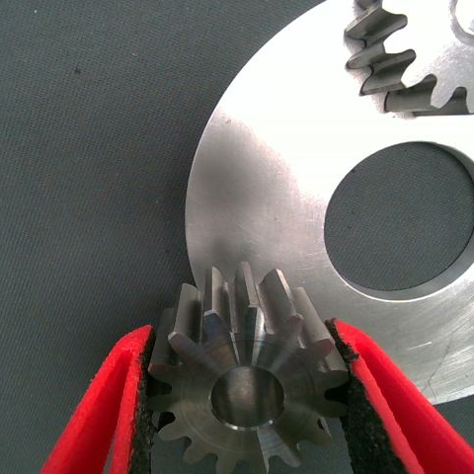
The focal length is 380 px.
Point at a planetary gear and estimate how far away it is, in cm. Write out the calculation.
Location: (248, 395)
Edge pixels: (149, 368), (346, 368)
Apparent size = 346 - 149 = 197 px
Real size ≈ 4.0 cm
Depth = focal length * real size / apparent size = 380 * 4.0 / 197 = 7.7 cm
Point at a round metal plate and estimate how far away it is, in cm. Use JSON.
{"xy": [272, 188], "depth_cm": 11.0}
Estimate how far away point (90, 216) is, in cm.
12.1
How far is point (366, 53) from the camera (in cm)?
8.6
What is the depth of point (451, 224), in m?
0.116
